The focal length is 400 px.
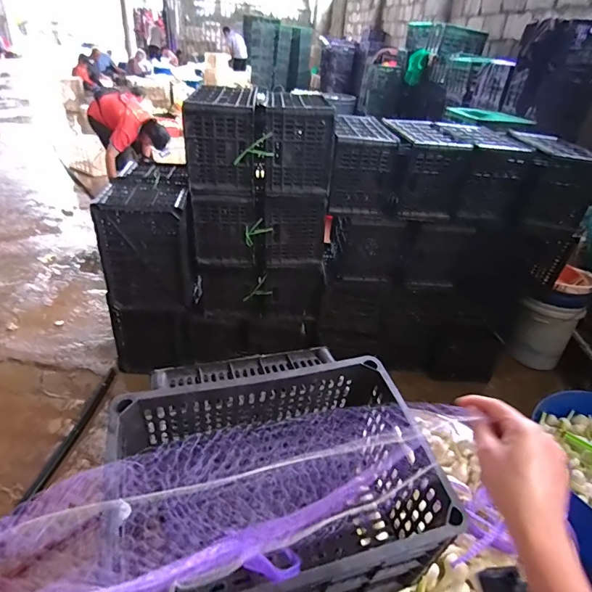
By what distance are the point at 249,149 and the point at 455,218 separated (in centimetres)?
83.3

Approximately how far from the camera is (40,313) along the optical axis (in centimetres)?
226.8

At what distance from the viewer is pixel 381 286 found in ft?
5.552

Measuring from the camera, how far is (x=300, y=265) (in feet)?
5.244

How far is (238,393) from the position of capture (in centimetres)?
65.7

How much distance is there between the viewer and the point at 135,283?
1.542 meters

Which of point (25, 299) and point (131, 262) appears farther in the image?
point (25, 299)

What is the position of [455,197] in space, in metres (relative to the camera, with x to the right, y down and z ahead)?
(0.612, -0.376, 1.542)

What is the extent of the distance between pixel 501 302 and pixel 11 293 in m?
2.680

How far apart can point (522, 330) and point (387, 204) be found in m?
0.923

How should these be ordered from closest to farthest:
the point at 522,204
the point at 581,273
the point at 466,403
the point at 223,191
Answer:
the point at 466,403
the point at 223,191
the point at 522,204
the point at 581,273

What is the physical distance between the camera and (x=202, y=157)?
1352 mm

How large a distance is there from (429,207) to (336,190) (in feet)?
1.269

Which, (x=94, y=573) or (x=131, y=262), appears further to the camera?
(x=131, y=262)

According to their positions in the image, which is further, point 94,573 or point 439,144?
point 439,144

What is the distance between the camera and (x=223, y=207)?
1429 mm

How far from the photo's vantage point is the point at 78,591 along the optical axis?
0.295m

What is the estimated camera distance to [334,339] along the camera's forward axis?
1.808 metres

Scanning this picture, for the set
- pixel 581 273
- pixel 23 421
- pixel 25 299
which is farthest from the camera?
pixel 25 299

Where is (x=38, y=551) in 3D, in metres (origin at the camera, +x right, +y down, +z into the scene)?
(-0.193, 0.191, 0.301)

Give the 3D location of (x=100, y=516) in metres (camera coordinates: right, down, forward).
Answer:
(-0.145, 0.164, 0.298)

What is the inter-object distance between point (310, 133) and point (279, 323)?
806mm

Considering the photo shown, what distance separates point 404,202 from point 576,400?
913mm
